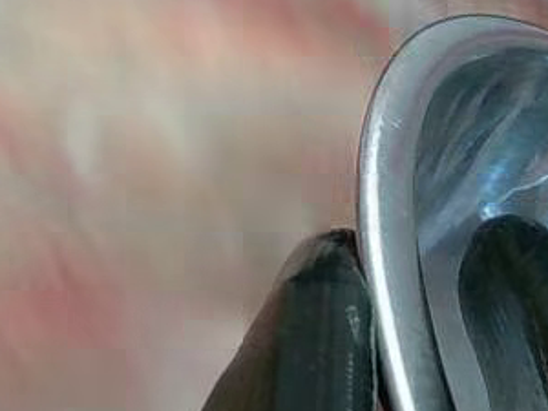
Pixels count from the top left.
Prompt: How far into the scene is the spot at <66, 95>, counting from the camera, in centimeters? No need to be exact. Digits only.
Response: 23

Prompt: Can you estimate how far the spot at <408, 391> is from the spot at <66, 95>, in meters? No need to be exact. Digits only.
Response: 0.18

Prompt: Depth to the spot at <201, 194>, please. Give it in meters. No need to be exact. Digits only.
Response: 0.23

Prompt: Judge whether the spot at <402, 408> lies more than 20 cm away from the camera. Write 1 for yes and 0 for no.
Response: 0

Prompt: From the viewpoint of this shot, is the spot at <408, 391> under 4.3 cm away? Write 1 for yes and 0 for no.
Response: 0

